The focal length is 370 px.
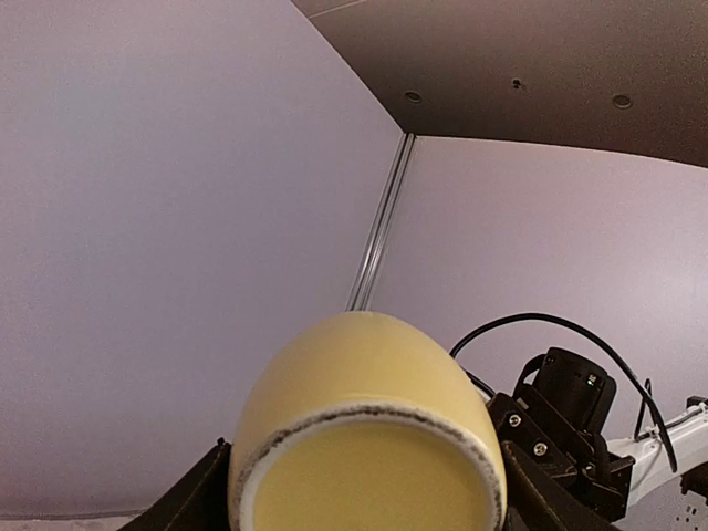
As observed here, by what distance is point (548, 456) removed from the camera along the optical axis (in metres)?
0.162

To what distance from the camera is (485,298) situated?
0.747 m

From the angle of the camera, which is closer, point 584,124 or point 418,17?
point 418,17

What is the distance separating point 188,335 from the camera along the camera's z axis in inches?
21.68

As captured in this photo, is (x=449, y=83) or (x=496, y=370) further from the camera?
(x=449, y=83)

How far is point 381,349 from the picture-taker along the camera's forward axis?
0.282 ft

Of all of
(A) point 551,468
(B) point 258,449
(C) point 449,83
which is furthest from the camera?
(C) point 449,83

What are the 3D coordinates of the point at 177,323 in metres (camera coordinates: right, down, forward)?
(-0.285, 0.078, 0.530)

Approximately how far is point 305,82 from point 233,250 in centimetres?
34.7

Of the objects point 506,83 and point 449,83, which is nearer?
point 506,83

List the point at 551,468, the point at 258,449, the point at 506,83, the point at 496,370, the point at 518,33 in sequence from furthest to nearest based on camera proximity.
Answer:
the point at 506,83, the point at 518,33, the point at 496,370, the point at 551,468, the point at 258,449

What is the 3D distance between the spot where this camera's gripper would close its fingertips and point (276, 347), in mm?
652

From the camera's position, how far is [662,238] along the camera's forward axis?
57.2 cm

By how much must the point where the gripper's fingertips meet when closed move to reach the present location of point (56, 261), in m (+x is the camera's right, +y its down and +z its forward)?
(-0.385, -0.068, 0.271)

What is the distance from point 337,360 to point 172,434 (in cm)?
61.1

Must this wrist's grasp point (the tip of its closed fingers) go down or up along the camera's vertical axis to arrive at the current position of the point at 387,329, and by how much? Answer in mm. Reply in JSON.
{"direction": "up", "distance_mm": 38}

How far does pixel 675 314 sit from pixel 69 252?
97.9 cm

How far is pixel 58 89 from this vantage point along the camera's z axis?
315 millimetres

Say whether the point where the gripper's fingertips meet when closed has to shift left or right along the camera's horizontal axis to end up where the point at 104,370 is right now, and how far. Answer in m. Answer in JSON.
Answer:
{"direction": "left", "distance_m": 0.367}

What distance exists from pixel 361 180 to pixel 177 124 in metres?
0.464

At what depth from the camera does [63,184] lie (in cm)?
35.4

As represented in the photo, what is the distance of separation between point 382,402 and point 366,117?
84.6 cm

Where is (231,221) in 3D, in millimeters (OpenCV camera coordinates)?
(-212, -84, 584)

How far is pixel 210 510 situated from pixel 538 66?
2.056 metres

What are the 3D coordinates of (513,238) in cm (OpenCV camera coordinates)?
(32.4, -7.3, 74.5)

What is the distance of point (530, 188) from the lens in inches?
29.53

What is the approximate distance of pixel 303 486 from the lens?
0.064 meters
